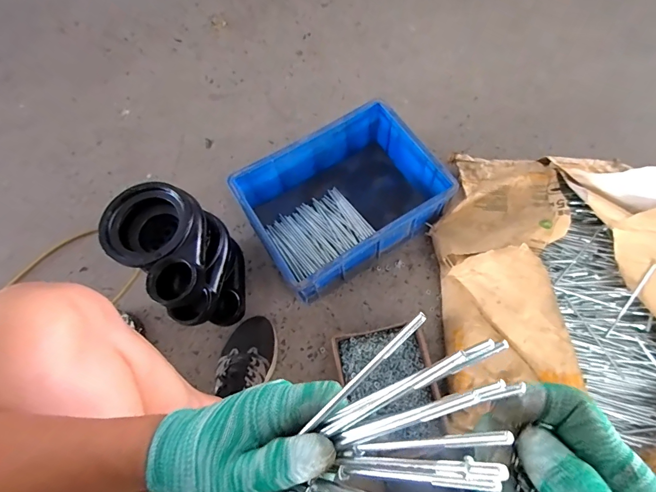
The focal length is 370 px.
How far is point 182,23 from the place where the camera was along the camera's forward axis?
1159 mm

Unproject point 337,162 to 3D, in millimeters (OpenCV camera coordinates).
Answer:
(28, -205, 909)

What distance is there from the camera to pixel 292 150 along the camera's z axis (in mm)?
822

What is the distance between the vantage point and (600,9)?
103.6 cm

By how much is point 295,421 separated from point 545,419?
146 mm

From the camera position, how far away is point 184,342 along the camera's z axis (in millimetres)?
817

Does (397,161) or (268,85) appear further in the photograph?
(268,85)

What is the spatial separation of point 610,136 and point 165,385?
114.6 cm

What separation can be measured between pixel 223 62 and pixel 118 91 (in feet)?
0.950

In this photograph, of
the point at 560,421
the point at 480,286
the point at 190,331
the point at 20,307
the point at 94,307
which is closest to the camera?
the point at 560,421

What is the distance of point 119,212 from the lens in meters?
0.640

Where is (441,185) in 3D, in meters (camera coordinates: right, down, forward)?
(0.251, -0.133, 0.791)

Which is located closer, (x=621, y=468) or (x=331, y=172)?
(x=621, y=468)

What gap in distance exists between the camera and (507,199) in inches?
31.19

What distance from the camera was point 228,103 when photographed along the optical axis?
1.038 metres

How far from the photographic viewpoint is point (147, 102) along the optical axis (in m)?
1.054

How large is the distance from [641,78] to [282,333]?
119.3 centimetres

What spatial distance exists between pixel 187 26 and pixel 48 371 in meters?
1.134

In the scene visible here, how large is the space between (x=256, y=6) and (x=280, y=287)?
34.64 inches

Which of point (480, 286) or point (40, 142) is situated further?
point (40, 142)

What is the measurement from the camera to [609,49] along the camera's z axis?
100.2 cm

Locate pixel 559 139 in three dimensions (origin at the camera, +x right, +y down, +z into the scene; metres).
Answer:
(0.615, -0.281, 0.928)

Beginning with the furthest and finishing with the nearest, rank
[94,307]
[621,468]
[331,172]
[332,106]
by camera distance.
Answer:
[332,106] > [331,172] > [94,307] > [621,468]
